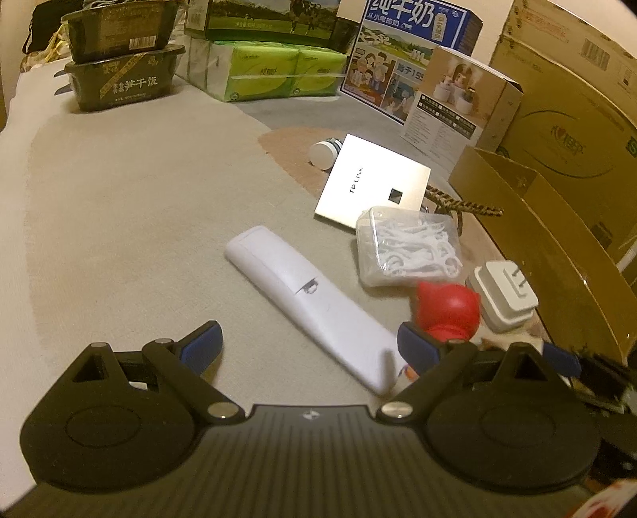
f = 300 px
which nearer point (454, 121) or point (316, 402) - Point (316, 402).
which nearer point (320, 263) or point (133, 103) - Point (320, 263).
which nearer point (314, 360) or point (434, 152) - Point (314, 360).
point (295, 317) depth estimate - 179 millimetres.
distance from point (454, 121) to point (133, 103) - 500 millimetres.
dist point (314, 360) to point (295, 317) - 29 millimetres.
